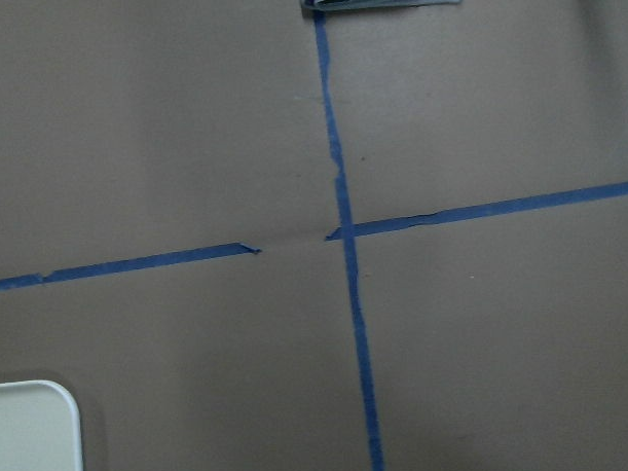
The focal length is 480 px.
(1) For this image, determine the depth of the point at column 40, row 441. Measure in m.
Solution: 0.397 m
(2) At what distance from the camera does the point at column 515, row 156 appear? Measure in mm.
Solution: 379 mm
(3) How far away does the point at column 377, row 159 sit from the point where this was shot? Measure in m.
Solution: 0.390 m
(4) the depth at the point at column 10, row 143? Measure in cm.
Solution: 42.5 cm
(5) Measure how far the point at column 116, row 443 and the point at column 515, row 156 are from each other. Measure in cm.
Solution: 40.1 cm
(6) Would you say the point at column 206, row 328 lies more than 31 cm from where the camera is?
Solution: yes
